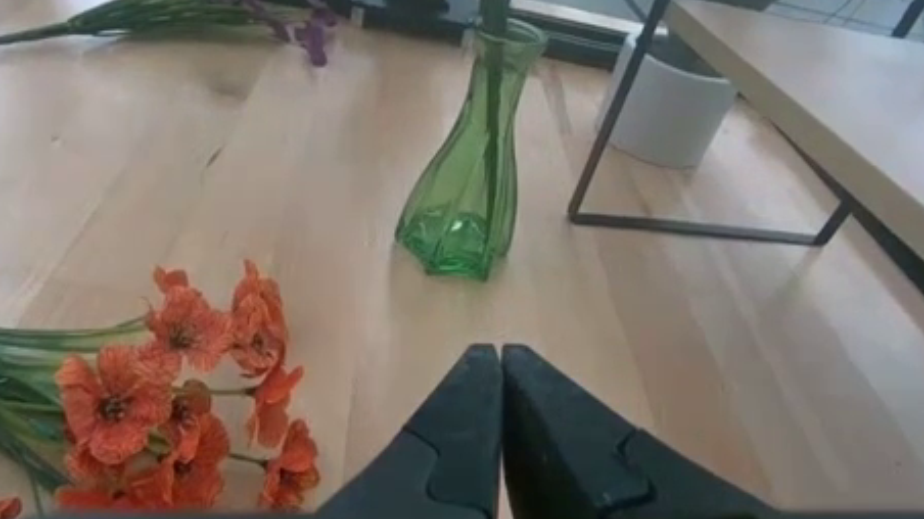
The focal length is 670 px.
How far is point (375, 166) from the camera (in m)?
0.43
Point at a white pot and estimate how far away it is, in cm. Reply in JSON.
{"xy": [677, 101], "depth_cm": 49.1}
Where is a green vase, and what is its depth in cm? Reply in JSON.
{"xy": [458, 211], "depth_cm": 35.2}
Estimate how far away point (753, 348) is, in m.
0.37
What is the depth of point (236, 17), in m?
0.54
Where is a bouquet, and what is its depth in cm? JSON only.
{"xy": [86, 401], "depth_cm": 20.0}
